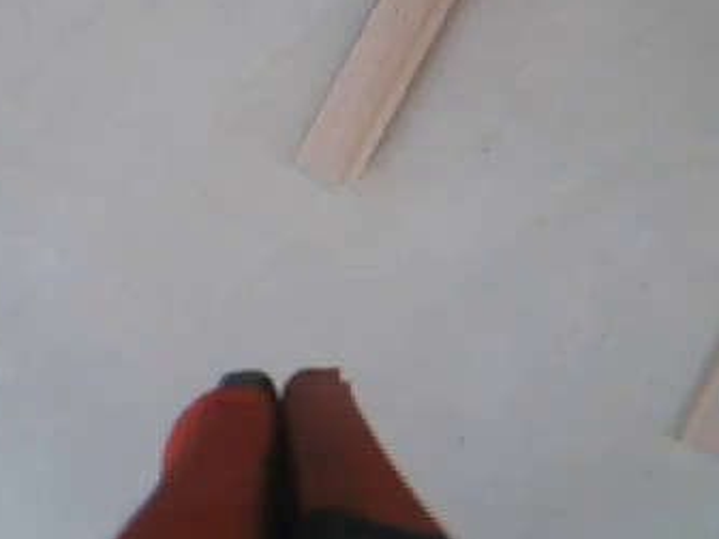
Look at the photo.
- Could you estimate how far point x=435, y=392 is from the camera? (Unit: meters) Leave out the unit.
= 0.289
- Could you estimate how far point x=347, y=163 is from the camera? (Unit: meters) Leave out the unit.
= 0.275
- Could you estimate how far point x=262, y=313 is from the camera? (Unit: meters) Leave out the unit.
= 0.281
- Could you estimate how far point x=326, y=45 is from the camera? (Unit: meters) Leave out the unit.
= 0.272
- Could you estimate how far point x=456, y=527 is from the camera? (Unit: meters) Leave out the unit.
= 0.295
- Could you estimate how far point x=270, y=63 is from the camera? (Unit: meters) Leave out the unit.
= 0.272
